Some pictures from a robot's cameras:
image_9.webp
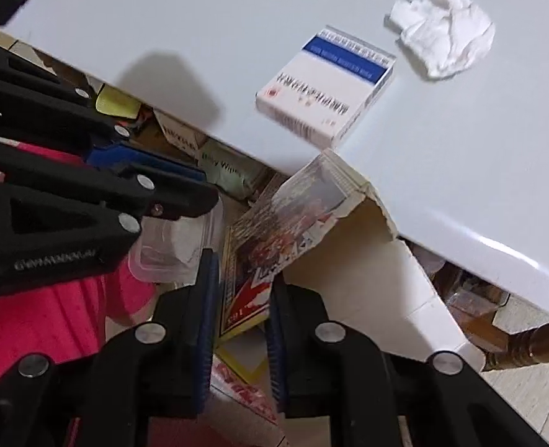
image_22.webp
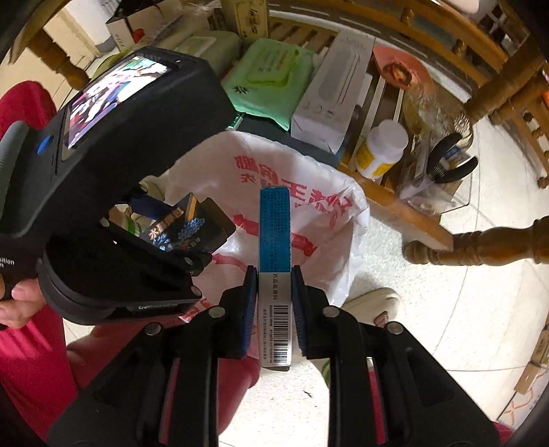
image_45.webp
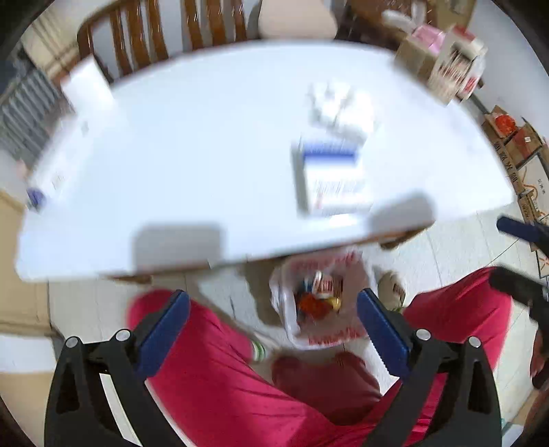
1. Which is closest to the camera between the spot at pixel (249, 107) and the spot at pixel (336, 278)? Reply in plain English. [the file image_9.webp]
the spot at pixel (336, 278)
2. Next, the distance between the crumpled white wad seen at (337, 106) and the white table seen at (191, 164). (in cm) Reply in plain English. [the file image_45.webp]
About 19.4 cm.
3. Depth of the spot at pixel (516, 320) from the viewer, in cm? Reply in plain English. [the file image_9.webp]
Depth: 58.9 cm.
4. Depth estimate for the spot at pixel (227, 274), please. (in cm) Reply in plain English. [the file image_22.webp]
Roughly 36.2 cm from the viewpoint.
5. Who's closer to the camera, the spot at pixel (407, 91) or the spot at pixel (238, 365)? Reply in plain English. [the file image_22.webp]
The spot at pixel (407, 91) sits closer.
